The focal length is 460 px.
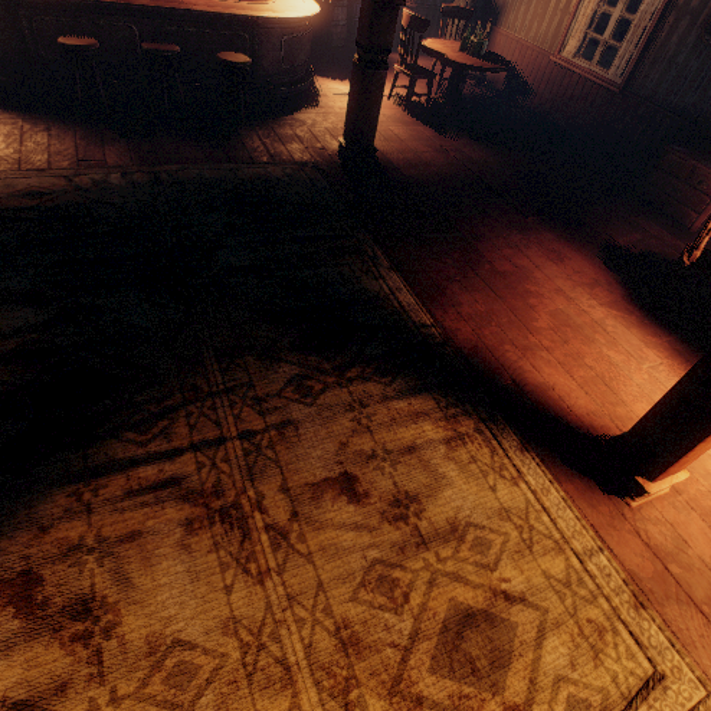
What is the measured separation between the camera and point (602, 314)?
4.22 meters

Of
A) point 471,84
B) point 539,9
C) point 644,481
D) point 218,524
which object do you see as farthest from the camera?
point 471,84

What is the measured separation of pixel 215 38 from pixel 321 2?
8.29 ft

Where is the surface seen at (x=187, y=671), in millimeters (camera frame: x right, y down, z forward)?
(-691, 1300, 1898)

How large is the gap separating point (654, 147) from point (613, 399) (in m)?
5.16

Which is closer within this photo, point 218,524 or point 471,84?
point 218,524

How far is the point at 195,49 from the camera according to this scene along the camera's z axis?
592 cm

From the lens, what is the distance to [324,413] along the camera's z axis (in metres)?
2.90

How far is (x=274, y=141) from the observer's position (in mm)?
5655

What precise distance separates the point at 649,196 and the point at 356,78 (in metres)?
4.19

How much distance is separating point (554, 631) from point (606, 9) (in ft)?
28.0

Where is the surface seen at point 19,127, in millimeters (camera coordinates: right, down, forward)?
(-3574, -2426, 4873)

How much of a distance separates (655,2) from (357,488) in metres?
7.80

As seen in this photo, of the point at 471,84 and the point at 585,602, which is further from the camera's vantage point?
the point at 471,84

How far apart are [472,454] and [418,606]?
3.23 feet

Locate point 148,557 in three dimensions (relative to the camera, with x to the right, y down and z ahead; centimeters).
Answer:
(-97, 95, 216)

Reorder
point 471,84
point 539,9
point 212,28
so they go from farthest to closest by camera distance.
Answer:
point 471,84, point 539,9, point 212,28

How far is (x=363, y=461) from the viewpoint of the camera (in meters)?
2.71

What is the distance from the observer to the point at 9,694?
176cm

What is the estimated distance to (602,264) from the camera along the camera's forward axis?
4865 millimetres

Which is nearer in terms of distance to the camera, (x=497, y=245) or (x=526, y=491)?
(x=526, y=491)

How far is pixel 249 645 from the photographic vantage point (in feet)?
6.54

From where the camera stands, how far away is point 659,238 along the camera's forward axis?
549cm
